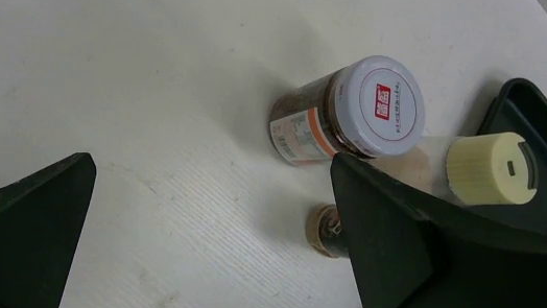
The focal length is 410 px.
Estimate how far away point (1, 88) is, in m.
0.249
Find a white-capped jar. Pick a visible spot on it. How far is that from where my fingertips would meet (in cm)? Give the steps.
Where the fingertips would meet: at (210, 162), depth ≈ 14.9 cm
White-capped jar: at (357, 112), depth ≈ 23.2 cm
Ahead = object depth - fingertip depth = 23.2 - 14.9 = 8.3 cm
Right of the fingertips ≈ 8.1 cm
Down from the fingertips ≈ -2.0 cm
Total distance = √(ahead² + right² + down²) = √(8.3² + 8.1² + (-2.0)²) = 11.8 cm
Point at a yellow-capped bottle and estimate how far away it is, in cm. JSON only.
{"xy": [488, 169], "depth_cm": 25.3}
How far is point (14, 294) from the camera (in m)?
0.095
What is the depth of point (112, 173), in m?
0.265
